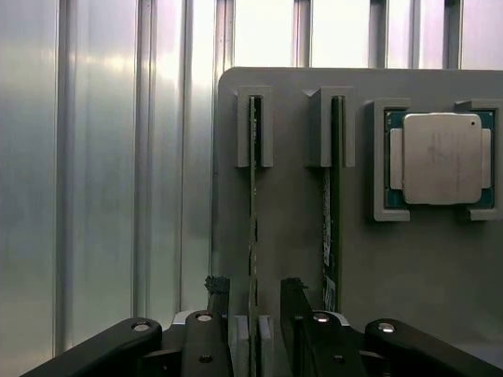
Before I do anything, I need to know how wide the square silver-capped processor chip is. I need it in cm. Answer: 3.8 cm
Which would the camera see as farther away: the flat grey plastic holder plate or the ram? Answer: the flat grey plastic holder plate
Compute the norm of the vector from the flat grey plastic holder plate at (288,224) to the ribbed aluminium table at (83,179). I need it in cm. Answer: 10.6 cm
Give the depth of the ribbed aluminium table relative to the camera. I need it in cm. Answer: 18.6 cm
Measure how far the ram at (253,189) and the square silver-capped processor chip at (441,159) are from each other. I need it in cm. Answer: 9.0 cm
